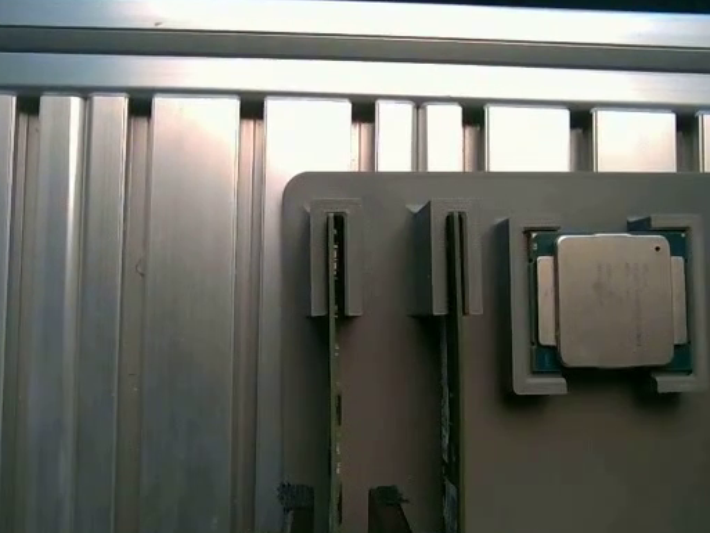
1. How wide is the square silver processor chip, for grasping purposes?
Probably around 37mm.
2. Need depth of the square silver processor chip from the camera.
It's 173mm away.
